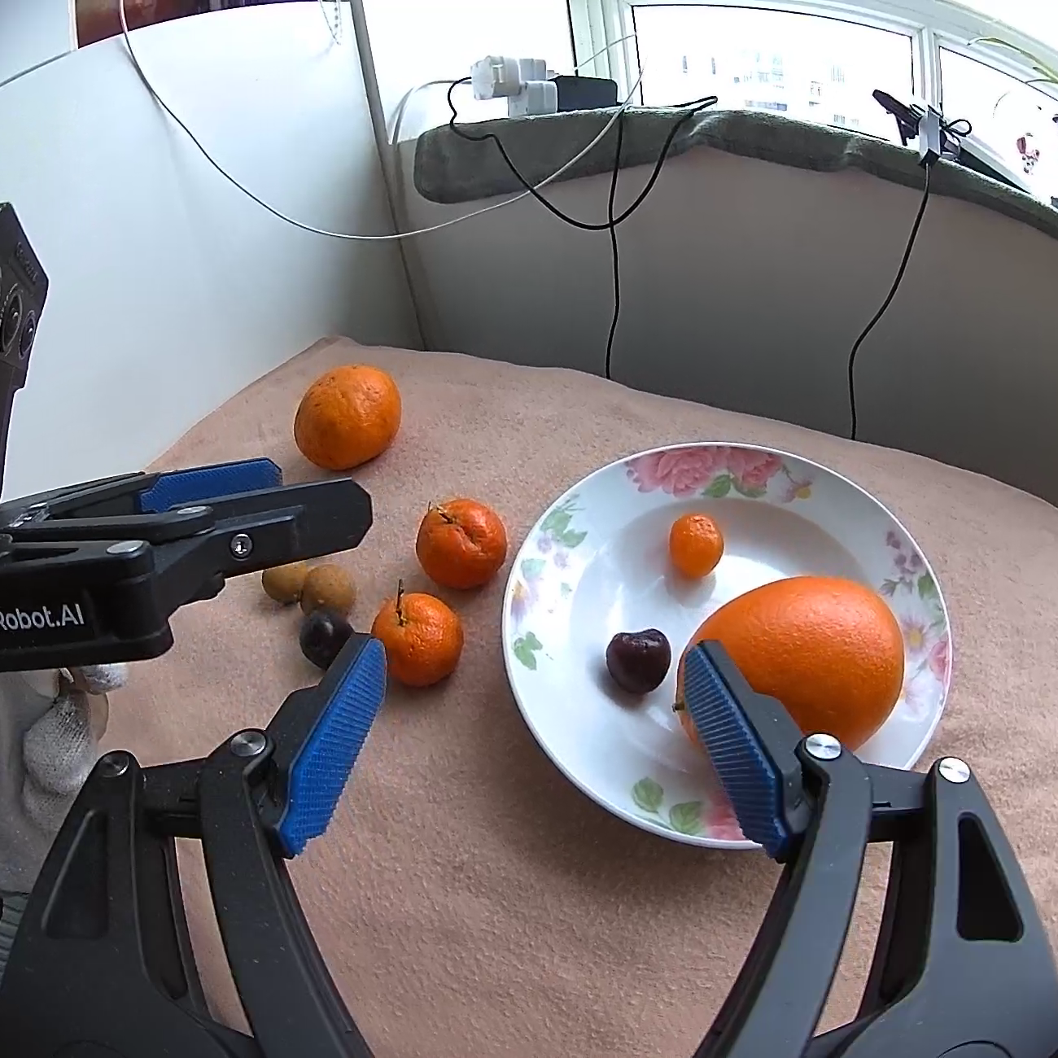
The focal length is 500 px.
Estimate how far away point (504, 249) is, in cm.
45.9
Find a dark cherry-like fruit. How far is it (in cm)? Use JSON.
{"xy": [637, 660], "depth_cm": 17.1}
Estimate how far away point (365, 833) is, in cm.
14.8
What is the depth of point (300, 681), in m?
0.198
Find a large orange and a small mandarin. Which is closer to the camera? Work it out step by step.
Large orange: pixel (811, 651), depth ≈ 11.6 cm
Small mandarin: pixel (697, 543), depth ≈ 20.1 cm
Comparison: 11.6 < 20.1
Answer: large orange
